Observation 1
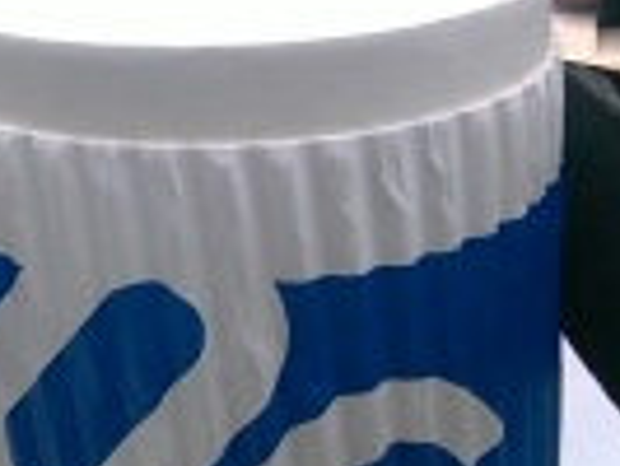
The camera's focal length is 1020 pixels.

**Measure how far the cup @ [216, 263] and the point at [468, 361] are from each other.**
2.2 centimetres

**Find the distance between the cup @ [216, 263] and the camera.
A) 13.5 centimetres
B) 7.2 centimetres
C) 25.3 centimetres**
B

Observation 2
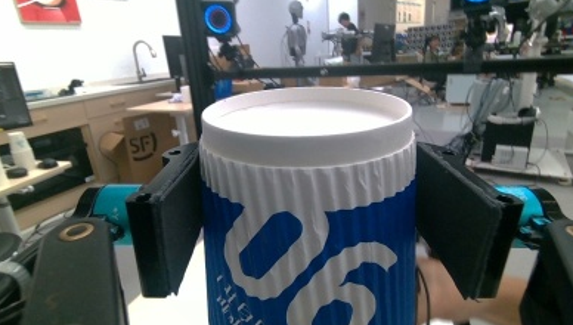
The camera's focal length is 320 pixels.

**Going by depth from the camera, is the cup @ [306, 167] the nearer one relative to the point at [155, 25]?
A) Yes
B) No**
A

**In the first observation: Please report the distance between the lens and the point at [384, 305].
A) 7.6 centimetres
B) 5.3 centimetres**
A

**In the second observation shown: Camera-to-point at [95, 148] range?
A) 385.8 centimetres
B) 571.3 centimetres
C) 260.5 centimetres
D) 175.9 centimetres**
C

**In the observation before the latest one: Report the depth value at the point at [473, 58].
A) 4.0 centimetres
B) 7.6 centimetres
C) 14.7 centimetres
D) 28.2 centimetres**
B

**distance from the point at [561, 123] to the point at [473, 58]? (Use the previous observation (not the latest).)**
1.7 centimetres

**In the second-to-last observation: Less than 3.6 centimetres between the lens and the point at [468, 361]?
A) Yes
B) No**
B

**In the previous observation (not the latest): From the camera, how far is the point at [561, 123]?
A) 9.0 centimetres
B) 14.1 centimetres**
A

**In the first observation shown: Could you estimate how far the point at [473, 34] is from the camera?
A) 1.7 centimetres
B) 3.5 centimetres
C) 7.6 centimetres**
C

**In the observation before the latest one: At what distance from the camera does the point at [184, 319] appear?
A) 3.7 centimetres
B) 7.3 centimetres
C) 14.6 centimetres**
B

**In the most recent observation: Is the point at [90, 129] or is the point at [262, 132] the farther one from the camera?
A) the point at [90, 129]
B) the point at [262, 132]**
A

